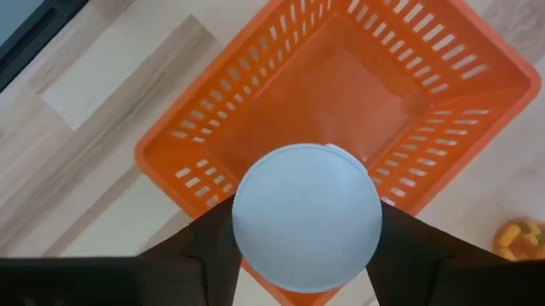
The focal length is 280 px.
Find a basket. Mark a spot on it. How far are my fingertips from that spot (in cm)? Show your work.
Where the fingertips would meet: at (299, 201), depth: about 10.9 cm
Basket: at (387, 77), depth: about 17.4 cm
Ahead = object depth - fingertip depth = 17.4 - 10.9 = 6.5 cm
Right of the fingertips: about 6.2 cm
Down from the fingertips: about -6.7 cm
Distance = sqrt(ahead^2 + right^2 + down^2) = sqrt(6.5^2 + 6.2^2 + (-6.7)^2) = 11.2 cm
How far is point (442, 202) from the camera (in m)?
0.18
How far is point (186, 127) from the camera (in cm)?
14.1
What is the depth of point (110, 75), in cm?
18.1
